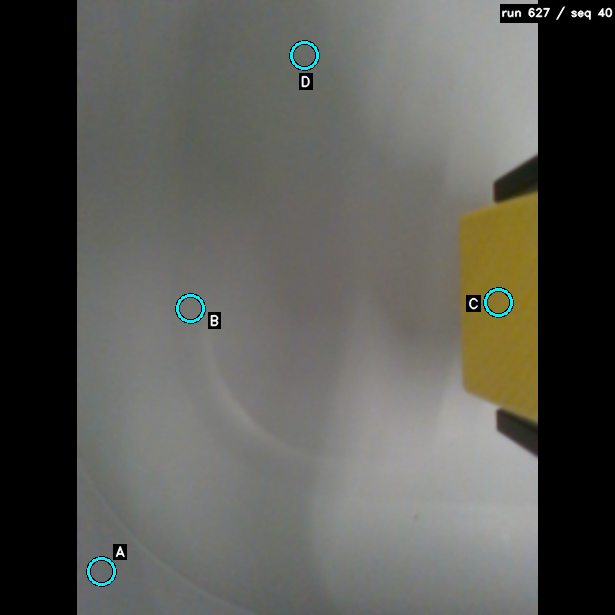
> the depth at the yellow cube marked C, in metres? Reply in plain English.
Looks like 0.132 m.
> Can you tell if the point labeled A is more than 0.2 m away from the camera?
no
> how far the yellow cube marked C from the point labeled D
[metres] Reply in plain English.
Looks like 0.087 m.
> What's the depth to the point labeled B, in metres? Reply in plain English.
About 0.160 m.
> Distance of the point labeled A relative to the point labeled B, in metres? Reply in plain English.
Roughly 0.070 m in a straight line.
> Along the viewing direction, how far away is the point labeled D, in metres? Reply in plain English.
Approximately 0.163 m.
